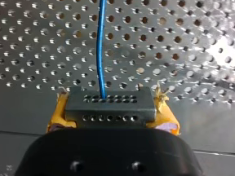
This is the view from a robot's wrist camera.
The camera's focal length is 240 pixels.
The real-world distance between the spot at (x=153, y=2) and the black connector @ (x=108, y=104) is approximately 0.203 metres.
The distance from the spot at (x=189, y=138) to the spot at (x=91, y=11) is 0.203 metres.
The nearer to the camera, of the spot at (x=112, y=88) and the black connector @ (x=108, y=104), is the black connector @ (x=108, y=104).
The estimated depth of the spot at (x=153, y=2) from the camera is 0.284 metres.
The Euclidean distance from the spot at (x=5, y=49) to the spot at (x=211, y=100) measures 0.269 metres.
Along the camera's viewing axis, the spot at (x=91, y=11) is 0.291 metres out.
